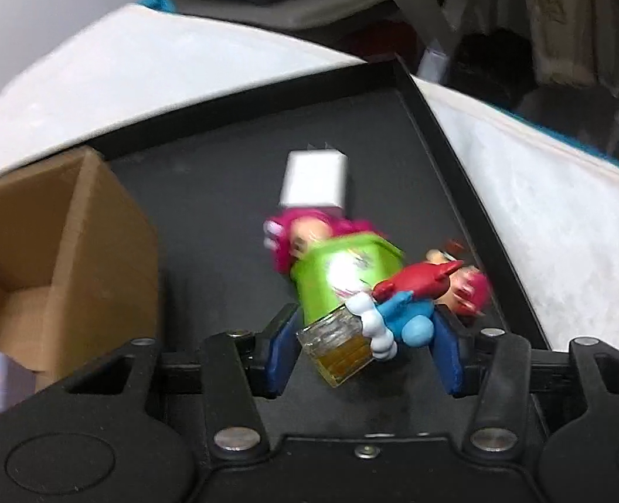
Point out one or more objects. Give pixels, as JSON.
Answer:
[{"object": "clustered toys", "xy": [401, 291]}]

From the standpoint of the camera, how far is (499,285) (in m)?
0.22

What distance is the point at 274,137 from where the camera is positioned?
32.8 centimetres

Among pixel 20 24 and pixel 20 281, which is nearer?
pixel 20 281

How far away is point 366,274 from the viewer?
0.19 m

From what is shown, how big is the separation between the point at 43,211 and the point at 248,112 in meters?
0.18

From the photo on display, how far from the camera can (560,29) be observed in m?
0.47

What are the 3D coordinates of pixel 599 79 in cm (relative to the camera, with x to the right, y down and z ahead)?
(40.5, -23.7, 48.1)

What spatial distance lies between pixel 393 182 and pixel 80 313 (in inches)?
8.10

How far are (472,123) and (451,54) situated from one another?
43.2 cm

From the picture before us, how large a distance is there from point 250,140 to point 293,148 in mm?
38

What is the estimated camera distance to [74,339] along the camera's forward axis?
0.15 metres

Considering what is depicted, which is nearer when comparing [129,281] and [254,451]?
[254,451]

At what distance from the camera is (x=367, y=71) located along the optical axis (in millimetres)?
323

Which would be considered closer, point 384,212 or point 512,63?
point 384,212

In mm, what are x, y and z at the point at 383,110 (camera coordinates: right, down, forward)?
(57, -109, 324)

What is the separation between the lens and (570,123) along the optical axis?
0.65 metres

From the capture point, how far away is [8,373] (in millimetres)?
200
